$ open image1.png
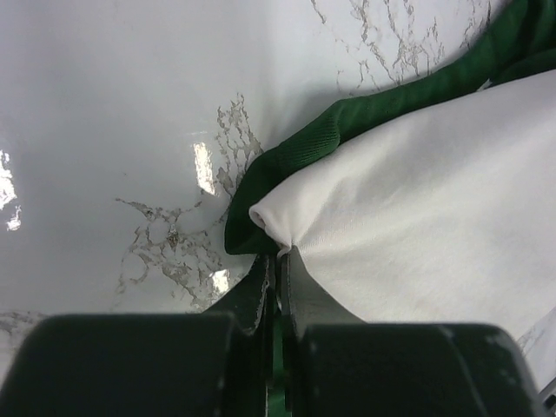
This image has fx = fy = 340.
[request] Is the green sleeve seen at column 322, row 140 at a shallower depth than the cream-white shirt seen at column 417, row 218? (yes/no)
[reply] yes
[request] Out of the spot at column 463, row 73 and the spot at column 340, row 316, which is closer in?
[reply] the spot at column 340, row 316
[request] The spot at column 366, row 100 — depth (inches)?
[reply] 6.0 in
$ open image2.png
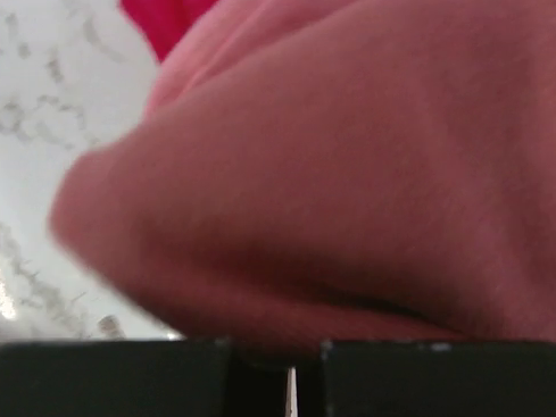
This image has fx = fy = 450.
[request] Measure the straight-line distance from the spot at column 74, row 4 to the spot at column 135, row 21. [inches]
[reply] 0.8 in
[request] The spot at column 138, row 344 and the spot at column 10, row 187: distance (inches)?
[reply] 5.4 in
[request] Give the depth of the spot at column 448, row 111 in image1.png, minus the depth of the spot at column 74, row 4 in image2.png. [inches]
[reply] 1.3 in
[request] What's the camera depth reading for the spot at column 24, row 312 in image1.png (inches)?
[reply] 4.4 in
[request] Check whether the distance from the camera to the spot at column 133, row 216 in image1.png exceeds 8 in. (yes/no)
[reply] no
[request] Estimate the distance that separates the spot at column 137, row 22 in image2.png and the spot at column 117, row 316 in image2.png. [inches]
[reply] 3.9 in
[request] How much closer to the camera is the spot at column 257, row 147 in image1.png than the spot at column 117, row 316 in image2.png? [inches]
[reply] 1.0 in
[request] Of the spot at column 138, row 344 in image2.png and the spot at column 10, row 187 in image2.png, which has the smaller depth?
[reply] the spot at column 138, row 344 in image2.png
